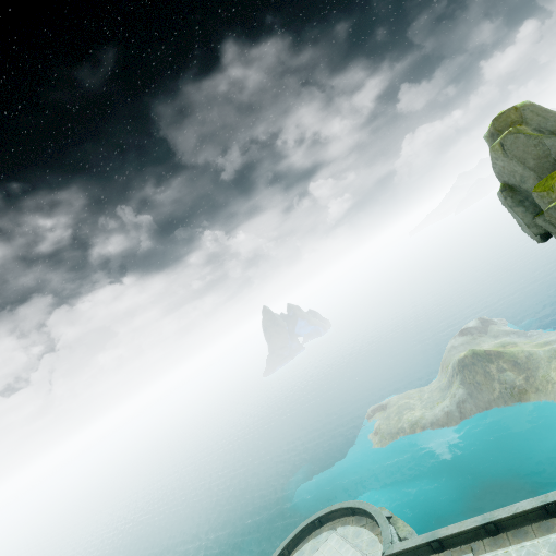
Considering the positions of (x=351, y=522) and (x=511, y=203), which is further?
(x=351, y=522)

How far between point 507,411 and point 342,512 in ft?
106

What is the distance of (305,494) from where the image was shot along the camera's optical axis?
68289 millimetres

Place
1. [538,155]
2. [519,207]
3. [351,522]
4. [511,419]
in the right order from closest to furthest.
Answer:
[538,155] → [519,207] → [351,522] → [511,419]

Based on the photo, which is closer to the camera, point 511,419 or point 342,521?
point 342,521

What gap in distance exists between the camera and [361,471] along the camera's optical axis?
62067 mm

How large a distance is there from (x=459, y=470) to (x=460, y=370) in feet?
48.1

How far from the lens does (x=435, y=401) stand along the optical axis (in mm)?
63688

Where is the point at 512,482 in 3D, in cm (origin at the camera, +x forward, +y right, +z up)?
(4607, 2894, -2502)

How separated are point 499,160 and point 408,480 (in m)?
52.7

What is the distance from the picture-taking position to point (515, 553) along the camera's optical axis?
70.7ft

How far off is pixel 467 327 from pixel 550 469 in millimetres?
33065

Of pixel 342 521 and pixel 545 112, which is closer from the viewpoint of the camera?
pixel 545 112

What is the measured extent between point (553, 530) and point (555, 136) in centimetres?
2159

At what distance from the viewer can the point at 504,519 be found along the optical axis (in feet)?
75.0

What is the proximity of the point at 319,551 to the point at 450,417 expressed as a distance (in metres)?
34.1

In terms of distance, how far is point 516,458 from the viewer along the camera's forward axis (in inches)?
1859

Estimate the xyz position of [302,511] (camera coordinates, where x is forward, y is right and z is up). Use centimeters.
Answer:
(6724, 433, -4250)

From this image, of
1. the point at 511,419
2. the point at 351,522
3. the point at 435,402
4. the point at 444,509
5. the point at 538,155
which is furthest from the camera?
the point at 435,402

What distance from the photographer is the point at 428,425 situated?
59.2m

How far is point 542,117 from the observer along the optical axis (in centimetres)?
1574

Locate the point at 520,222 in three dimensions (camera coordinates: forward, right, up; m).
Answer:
(18.13, 12.36, 2.89)

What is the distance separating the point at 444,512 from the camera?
47327 mm
